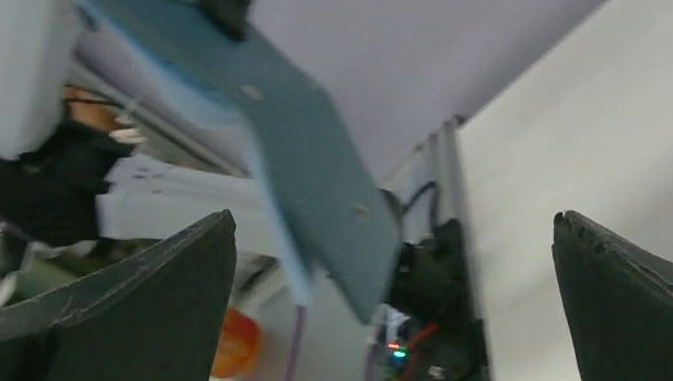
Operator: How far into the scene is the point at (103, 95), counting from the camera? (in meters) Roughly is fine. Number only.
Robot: 0.80
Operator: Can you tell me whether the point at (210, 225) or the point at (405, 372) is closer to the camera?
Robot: point at (210, 225)
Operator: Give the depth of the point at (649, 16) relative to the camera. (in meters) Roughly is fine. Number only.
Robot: 0.53
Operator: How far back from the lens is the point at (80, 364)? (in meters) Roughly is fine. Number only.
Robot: 0.08
